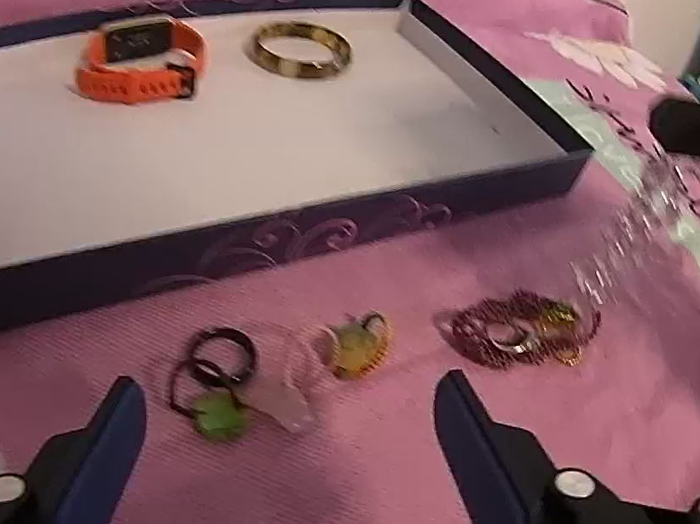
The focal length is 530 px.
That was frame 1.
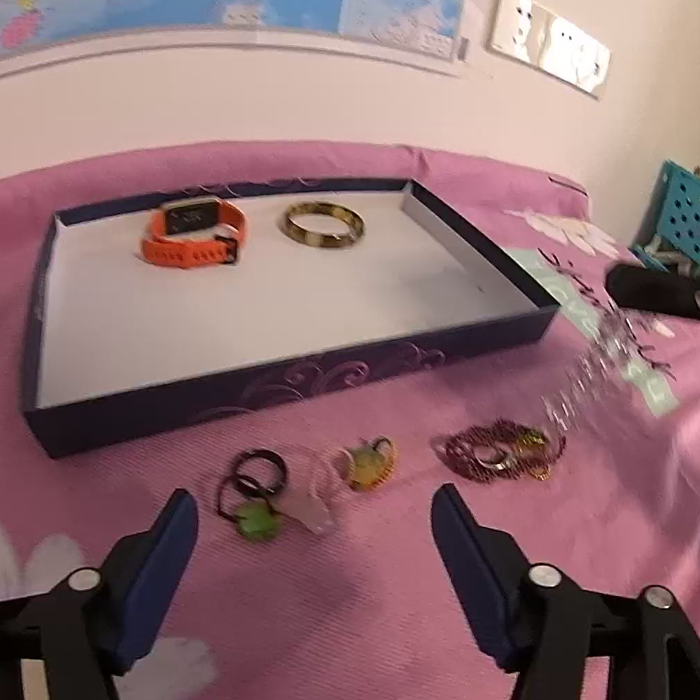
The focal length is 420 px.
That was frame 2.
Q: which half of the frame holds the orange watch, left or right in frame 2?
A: Left
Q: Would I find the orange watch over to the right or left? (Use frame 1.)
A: Left
